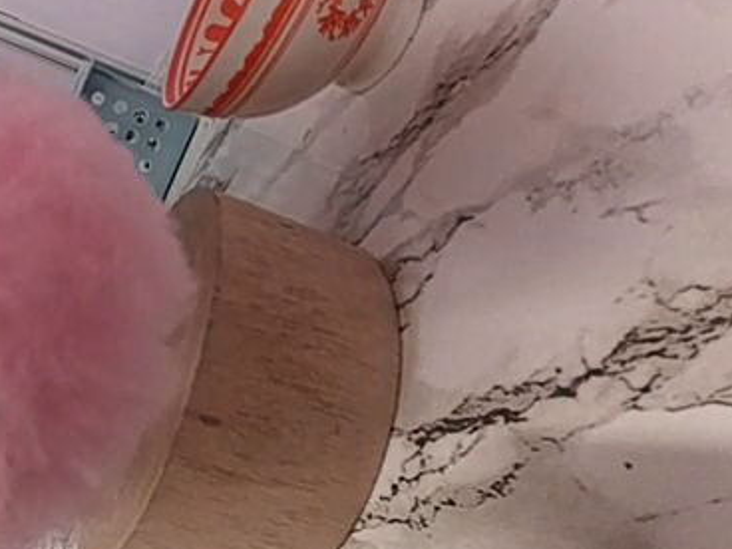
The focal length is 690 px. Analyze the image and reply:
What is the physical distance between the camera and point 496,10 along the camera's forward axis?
179 millimetres

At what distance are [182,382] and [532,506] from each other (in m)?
0.073

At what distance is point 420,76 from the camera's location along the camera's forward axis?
0.202 m

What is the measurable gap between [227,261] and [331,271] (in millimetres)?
28

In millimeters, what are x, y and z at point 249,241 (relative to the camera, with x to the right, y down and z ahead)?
(-27, -8, 155)

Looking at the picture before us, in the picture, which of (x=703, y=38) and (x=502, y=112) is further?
(x=502, y=112)

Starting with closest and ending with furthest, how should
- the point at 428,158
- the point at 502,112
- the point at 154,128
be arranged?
1. the point at 502,112
2. the point at 428,158
3. the point at 154,128

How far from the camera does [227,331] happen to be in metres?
0.140

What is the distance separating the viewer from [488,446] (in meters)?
0.128

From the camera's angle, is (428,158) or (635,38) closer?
(635,38)

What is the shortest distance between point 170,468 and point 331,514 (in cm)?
4.0

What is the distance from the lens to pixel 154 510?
5.25 inches

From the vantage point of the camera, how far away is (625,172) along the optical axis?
0.122 meters

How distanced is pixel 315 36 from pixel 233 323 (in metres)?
0.087

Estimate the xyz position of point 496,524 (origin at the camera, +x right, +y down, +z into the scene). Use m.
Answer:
(0.024, 0.045, 0.119)

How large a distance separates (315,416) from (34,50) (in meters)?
0.843

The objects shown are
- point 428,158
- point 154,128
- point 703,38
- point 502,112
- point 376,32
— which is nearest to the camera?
point 703,38

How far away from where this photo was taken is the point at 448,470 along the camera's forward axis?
0.443 ft

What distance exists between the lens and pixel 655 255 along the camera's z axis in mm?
110

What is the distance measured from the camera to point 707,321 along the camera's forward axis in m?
0.098

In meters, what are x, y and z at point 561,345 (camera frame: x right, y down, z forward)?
(0.036, 0.013, 0.122)
